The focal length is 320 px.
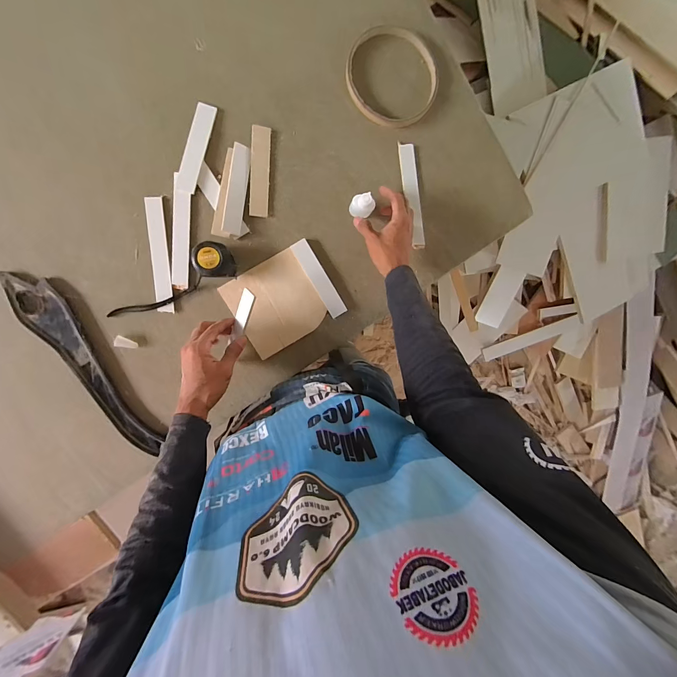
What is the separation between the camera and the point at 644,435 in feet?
4.608

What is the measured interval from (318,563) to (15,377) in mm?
597

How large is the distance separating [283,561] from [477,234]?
611 millimetres

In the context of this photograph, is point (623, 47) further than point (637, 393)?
No

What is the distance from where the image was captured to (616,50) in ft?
3.388

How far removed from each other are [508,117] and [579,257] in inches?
21.96

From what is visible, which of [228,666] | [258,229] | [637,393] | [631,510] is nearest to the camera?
[228,666]

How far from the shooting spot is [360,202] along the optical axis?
0.531 metres

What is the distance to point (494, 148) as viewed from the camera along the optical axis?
0.609m

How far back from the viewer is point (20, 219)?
0.519 metres

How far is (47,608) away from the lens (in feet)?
1.549

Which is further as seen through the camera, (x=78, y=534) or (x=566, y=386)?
(x=566, y=386)

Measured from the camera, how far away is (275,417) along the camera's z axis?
0.438 m

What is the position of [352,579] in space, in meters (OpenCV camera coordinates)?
(0.009, 0.159, 0.212)

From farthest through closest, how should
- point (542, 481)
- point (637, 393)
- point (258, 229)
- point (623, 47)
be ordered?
point (637, 393) → point (623, 47) → point (258, 229) → point (542, 481)

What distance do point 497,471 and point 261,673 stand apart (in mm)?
235

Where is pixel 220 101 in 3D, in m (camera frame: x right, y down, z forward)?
(-0.200, -0.399, 0.543)

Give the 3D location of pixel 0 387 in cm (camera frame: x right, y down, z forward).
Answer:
(-54.5, 8.0, 51.8)

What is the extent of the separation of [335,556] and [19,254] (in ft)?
2.162

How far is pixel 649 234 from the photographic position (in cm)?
116.2

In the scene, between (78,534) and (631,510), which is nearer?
(78,534)

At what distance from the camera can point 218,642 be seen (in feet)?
0.692

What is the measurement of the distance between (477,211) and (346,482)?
554mm
